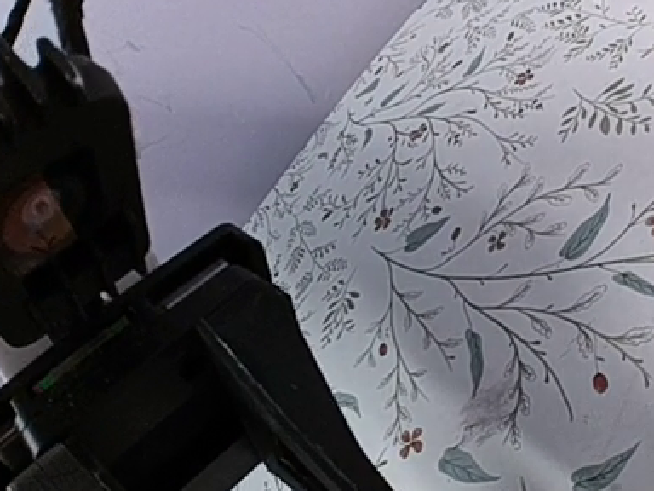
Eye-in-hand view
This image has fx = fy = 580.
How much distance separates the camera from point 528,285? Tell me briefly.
239 millimetres or so.
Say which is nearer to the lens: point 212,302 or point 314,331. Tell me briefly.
Point 212,302, by the look of it.
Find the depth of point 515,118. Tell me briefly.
318 millimetres from the camera.
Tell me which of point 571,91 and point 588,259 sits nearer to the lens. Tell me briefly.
The nearer one is point 588,259.
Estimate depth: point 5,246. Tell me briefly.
It's roughly 79 millimetres from the lens.
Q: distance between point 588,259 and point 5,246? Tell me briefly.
Just about 209 millimetres.
